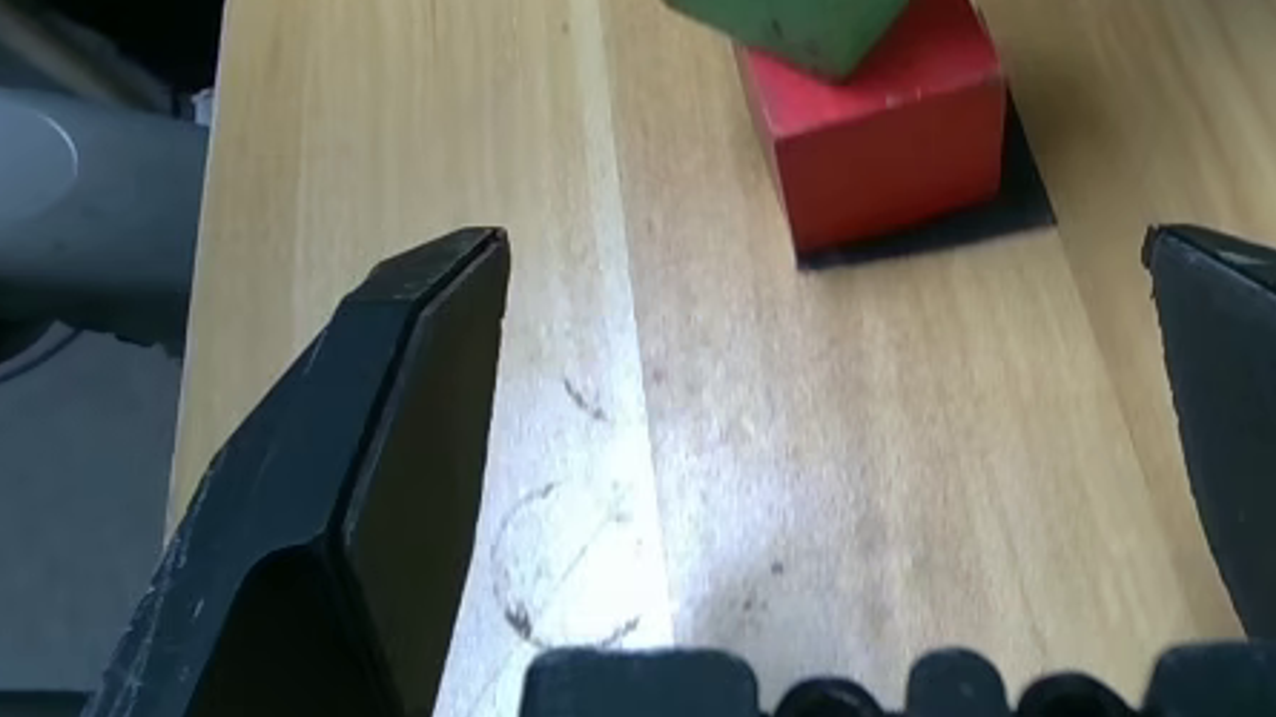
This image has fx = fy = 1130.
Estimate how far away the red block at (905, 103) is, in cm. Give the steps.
Actual size ≈ 3.8 cm
Edge pixels: (768, 147), (1003, 72)
Apparent size = √((1003 − 768)² + (147 − 72)²) = 247 px
Distance from the camera = focal length × actual size ÷ apparent size = 1130 × 3.8 ÷ 247 = 17.4 cm
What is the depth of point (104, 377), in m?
1.05
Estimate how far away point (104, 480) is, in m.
0.99
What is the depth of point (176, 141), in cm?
46.4
